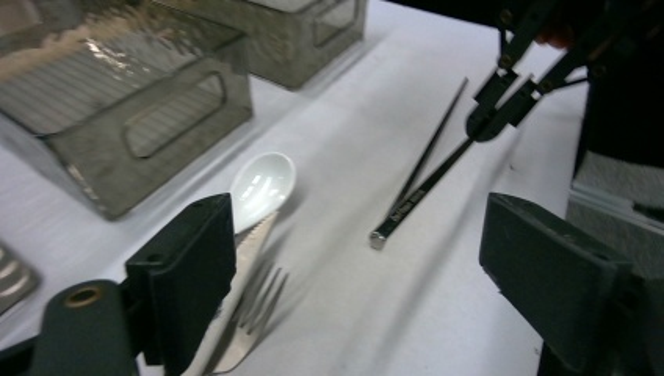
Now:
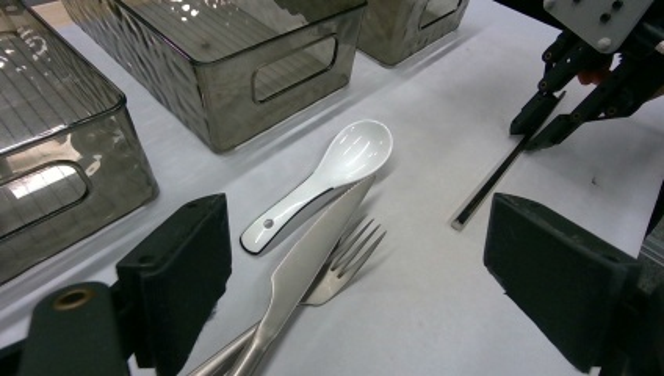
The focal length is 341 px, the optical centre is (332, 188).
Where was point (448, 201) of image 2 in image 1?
[366, 220]
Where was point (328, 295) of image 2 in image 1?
[238, 357]
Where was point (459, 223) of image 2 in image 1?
[380, 242]
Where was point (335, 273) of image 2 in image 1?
[245, 329]
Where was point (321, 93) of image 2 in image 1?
[223, 132]
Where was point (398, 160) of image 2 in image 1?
[310, 187]
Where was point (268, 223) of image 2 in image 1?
hidden
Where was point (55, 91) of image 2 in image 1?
out of view
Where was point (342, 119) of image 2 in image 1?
[248, 155]
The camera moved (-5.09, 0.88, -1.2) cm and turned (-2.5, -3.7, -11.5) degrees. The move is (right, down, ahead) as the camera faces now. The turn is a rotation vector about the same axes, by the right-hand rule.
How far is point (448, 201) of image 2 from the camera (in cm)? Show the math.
Match in image 1: (366, 220)
Lens distortion: small
Corrected for the turn = (366, 220) rotated by (2.5, 3.7, 11.5) degrees = (382, 214)
Disparity in x = 382 - 448 = -66 px
Pixels from centre = 382 - 332 = 50 px
Depth = (focal length * move right - pixels from centre * move ahead) / disparity = (341 * (-5.09) - 50 * (-1.2)) / (-66) = (-1735.69 - (-60)) / (-66) = -1675.69 / (-66) = 25.4 cm
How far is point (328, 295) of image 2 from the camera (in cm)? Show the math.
Match in image 1: (238, 357)
Lens distortion: small
Corrected for the turn = (238, 357) rotated by (2.5, 3.7, 11.5) degrees = (234, 317)
Disparity in x = 234 - 328 = -94 px
Pixels from centre = 234 - 332 = -98 px
Depth = (focal length * move right - pixels from centre * move ahead) / disparity = (341 * (-5.09) - (-98) * (-1.2)) / (-94) = (-1735.69 - 117.6) / (-94) = -1853.29 / (-94) = 19.7 cm
